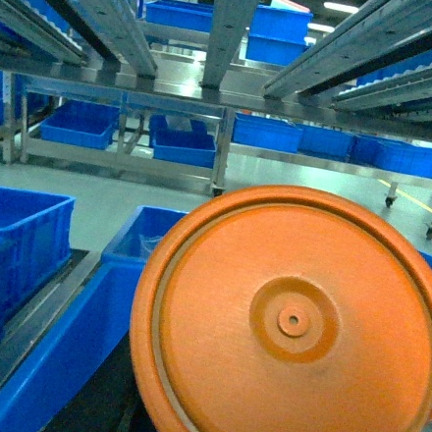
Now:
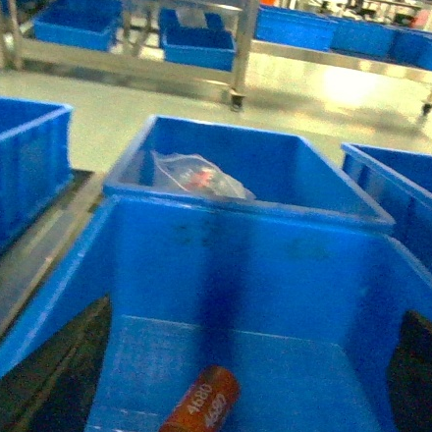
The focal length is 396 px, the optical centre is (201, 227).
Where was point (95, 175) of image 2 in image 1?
[89, 253]
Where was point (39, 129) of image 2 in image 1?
[50, 214]
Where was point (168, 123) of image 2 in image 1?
[153, 212]
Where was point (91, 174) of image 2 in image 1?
[86, 253]
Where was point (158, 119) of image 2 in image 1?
[145, 209]
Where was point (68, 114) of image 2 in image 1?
[71, 203]
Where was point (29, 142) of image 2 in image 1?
[42, 225]
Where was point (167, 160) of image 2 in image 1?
[151, 241]
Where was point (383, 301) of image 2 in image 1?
hidden
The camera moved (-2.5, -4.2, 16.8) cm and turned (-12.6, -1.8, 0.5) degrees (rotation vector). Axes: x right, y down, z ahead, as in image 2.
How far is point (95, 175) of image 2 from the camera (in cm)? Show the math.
In image 1: (89, 253)
Lens distortion: small
Without the rotation = (89, 253) rotated by (12.6, 1.8, -0.5) degrees = (101, 166)
Disparity in y = 166 - 175 = -9 px, too small to triangulate
Depth by eye ≈ 88.0 cm
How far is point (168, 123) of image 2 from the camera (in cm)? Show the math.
In image 1: (153, 212)
Lens distortion: small
Without the rotation = (153, 212) rotated by (12.6, 1.8, -0.5) degrees = (164, 123)
Disparity in x = 164 - 168 = -4 px, too small to triangulate
Depth by eye ≈ 84.6 cm
